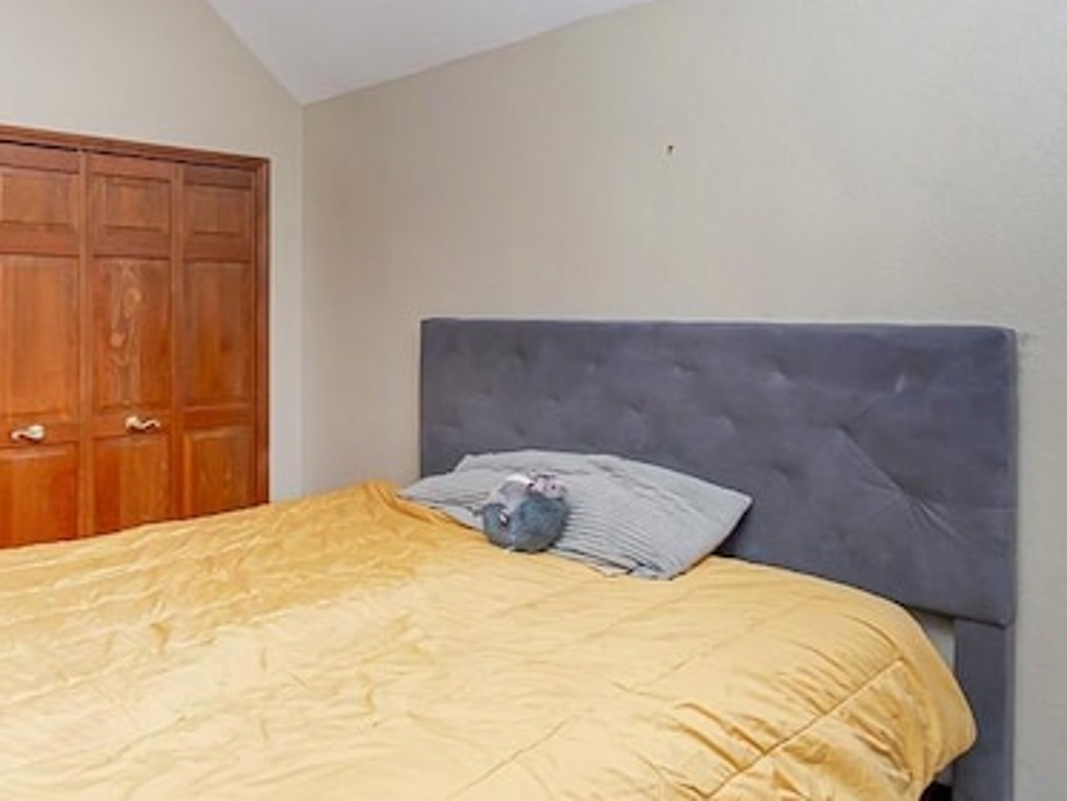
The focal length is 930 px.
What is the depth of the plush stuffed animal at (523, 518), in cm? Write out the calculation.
Opposite edges: (479, 513), (568, 513)
Physical size ~ 23.8 cm
Size in the image = 568 - 479 = 89 px
Depth = focal length * physical size / size in the image = 930 * 23.8 / 89 = 248.7 cm
